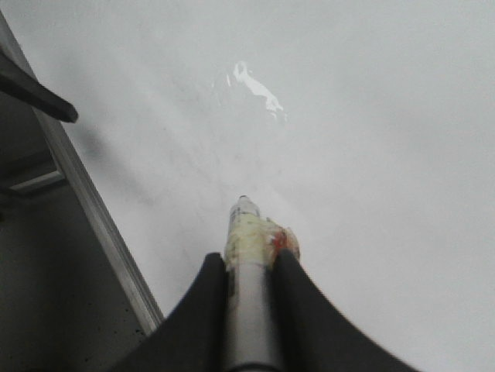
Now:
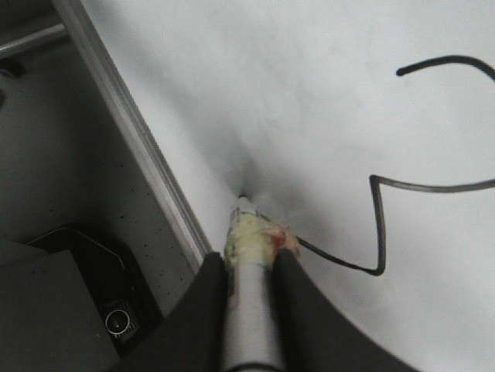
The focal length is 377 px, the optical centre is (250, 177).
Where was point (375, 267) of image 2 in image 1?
hidden
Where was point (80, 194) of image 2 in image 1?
[45, 336]
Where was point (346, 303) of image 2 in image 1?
hidden
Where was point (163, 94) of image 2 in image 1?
[129, 202]
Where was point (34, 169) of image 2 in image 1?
[1, 311]
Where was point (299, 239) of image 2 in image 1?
hidden
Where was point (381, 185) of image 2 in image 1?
hidden
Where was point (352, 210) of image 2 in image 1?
hidden
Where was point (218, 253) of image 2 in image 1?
on the gripper
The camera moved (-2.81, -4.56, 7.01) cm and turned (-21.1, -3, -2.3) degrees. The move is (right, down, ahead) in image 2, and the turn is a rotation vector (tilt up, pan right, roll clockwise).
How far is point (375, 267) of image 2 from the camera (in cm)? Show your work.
Same point in image 1: hidden, so can't triangulate
Estimated depth ~ 17.2 cm
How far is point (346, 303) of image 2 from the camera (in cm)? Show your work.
Same point in image 1: hidden, so can't triangulate
Estimated depth ~ 18.4 cm
